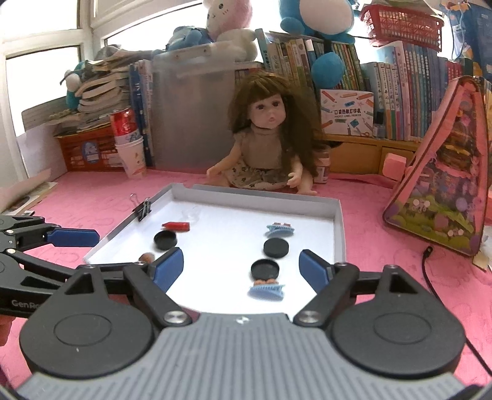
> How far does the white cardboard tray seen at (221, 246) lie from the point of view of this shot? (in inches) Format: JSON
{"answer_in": 12.1}
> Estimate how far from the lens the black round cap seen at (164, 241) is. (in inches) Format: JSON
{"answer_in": 12.0}
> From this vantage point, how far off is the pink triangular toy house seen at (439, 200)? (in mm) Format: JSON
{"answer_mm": 242}
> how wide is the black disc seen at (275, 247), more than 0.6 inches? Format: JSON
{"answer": true}
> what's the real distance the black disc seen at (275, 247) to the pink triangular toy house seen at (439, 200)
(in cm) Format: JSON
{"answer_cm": 25.5}
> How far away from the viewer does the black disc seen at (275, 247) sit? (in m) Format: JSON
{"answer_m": 0.287}
